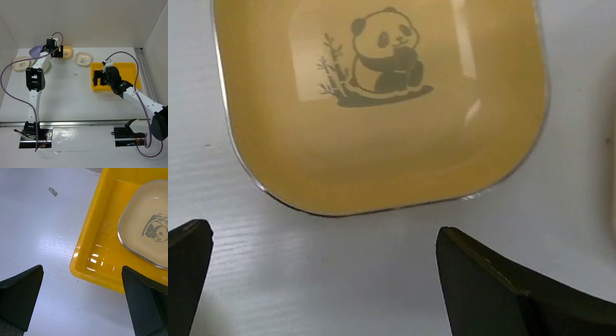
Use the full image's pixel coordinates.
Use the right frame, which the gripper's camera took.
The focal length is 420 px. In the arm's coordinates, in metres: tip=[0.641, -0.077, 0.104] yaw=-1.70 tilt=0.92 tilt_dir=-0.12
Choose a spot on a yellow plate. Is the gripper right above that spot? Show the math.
Yellow plate: at (381, 65)
Where the gripper would land: (328, 221)
Error right in the image ~ 0.028 m
Error up in the image ~ 0.083 m
Image right, in the arm's axes = (cos(yaw), sin(yaw)) = (cos(-1.70), sin(-1.70)) = (-0.129, -0.992)
Image up, in the arm's axes = (-sin(yaw), cos(yaw)) = (0.992, -0.129)
Move = error right * image right + error up * image up = 0.028 * (-0.129, -0.992) + 0.083 * (0.992, -0.129) = (0.079, -0.038) m
New position = tip + move = (0.641, -0.077) + (0.079, -0.038) = (0.720, -0.115) m
Length of the move = sqrt(0.079**2 + (-0.038)**2) = 0.088 m
Lined up (within 0.02 m)? 0.088 >= 0.02, so no
